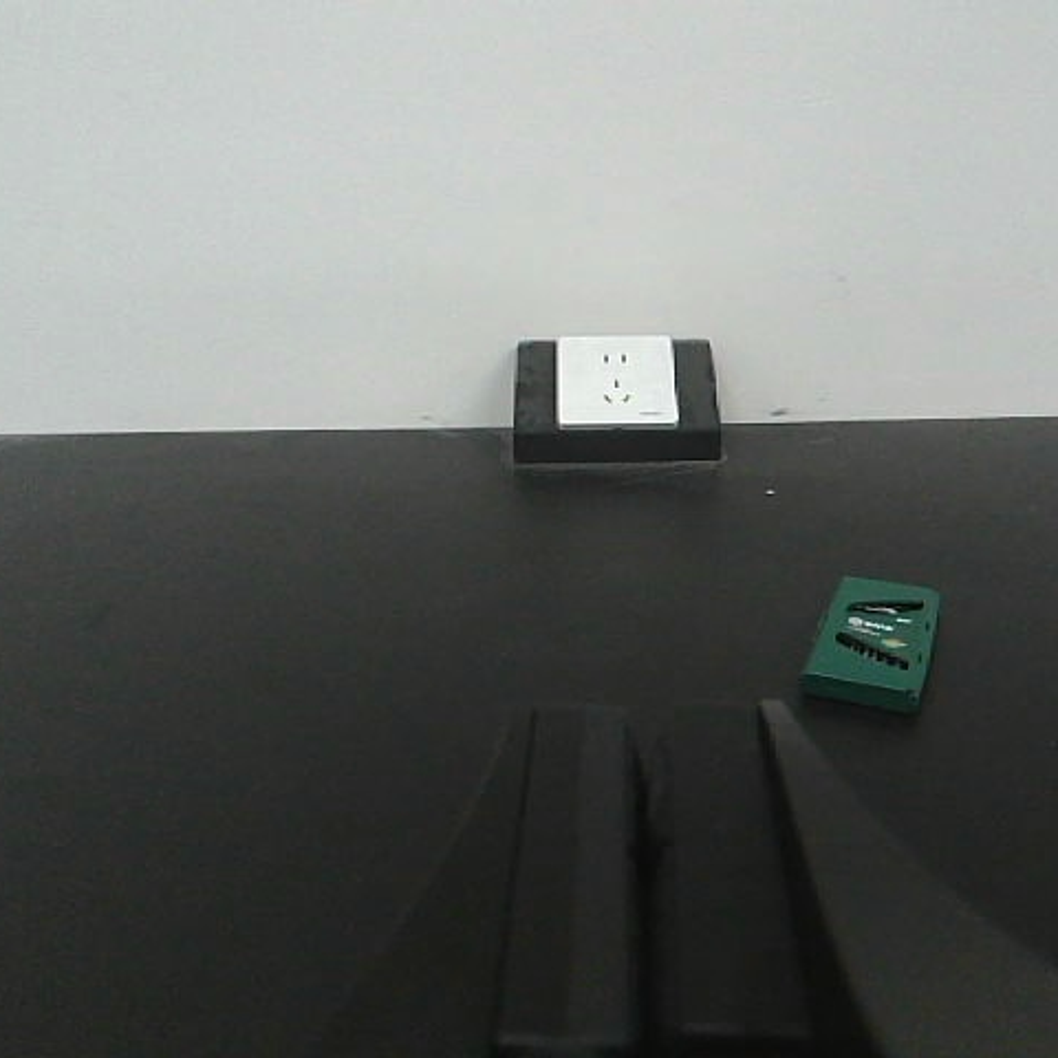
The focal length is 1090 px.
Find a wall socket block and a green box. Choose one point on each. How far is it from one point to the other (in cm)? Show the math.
Wall socket block: pixel (611, 393), depth ≈ 77.2 cm
Green box: pixel (878, 646), depth ≈ 49.8 cm
Offset across the image ≈ 19.1 cm
Depth offset = 77.2 − 49.8 = 27.4 cm
Distance = √(offset across the image² + depth offset²) = √(19.1² + 27.4²) = 33.4 cm
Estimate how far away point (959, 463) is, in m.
0.761
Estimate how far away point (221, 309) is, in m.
0.801
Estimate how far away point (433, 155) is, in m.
0.770
